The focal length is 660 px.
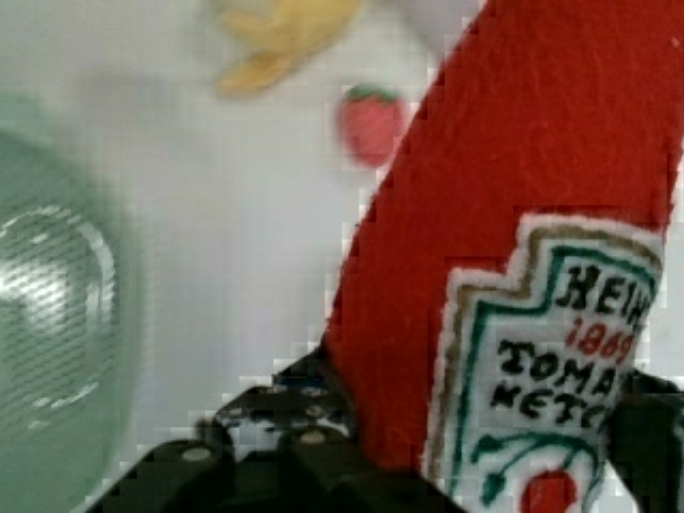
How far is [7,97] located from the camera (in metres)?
0.465

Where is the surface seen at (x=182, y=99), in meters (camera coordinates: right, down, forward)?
(-0.113, -0.111, 0.463)

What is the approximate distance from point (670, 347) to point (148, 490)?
45.2cm

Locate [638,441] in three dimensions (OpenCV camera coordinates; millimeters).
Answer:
(59, 37, 135)

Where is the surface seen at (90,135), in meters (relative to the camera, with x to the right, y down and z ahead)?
(-0.178, -0.086, 0.463)

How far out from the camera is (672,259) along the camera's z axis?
469mm

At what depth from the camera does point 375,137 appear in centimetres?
46.3

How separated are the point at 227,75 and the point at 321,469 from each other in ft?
1.336

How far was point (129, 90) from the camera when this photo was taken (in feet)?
1.520

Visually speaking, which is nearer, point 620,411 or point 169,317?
point 620,411

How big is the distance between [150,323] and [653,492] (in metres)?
0.380

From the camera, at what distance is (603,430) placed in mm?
132

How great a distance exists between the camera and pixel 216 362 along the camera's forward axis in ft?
1.489

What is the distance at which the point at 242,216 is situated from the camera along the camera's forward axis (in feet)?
1.511

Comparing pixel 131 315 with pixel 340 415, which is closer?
pixel 340 415

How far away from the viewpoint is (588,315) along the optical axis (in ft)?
0.391

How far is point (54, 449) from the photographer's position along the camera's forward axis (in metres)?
0.446

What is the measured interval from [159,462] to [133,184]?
389 mm

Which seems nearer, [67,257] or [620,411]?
[620,411]

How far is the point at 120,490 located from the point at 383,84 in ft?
1.343

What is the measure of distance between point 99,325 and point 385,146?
236mm
